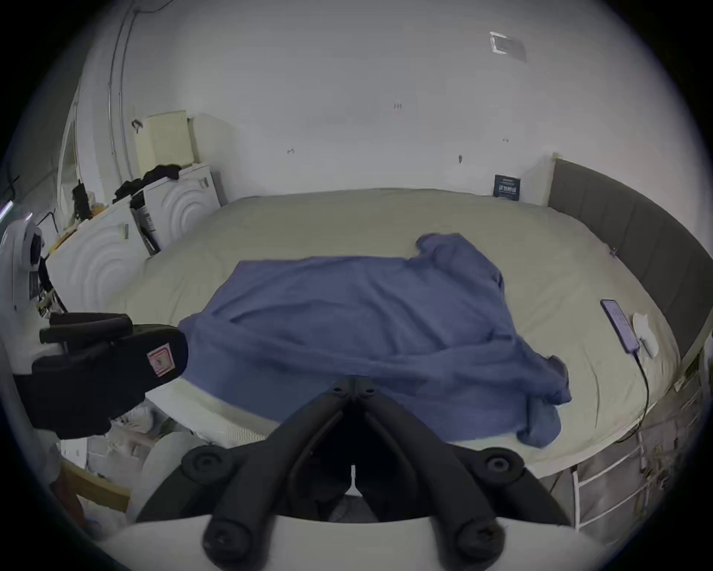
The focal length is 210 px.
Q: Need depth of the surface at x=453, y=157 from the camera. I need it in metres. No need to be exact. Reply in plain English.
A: The range from the camera to the surface at x=453, y=157 is 0.93 m.
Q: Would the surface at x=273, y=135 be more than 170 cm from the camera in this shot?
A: no
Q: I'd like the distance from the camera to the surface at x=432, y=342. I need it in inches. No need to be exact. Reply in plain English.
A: The range from the camera to the surface at x=432, y=342 is 11 in.
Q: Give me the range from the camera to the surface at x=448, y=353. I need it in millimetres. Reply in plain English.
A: The estimated depth of the surface at x=448, y=353 from the camera is 247 mm.
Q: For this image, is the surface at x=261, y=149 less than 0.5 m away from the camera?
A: no
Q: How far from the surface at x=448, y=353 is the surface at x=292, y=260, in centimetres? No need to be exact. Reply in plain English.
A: From the surface at x=292, y=260 to the surface at x=448, y=353 it is 39 cm.
